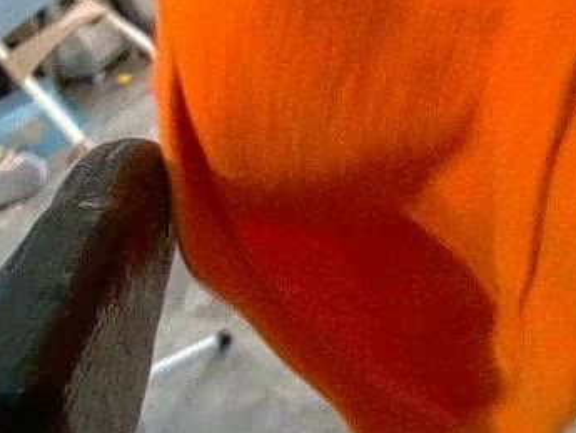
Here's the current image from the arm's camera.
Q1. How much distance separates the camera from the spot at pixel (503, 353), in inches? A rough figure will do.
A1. approx. 3 in

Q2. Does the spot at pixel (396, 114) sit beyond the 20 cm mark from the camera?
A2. nope

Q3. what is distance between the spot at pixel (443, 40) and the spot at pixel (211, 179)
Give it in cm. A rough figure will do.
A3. approx. 3 cm

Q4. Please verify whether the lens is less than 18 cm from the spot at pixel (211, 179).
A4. yep

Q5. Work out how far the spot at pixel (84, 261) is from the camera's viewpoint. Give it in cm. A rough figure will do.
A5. approx. 7 cm

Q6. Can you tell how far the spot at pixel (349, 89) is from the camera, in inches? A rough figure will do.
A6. approx. 3 in

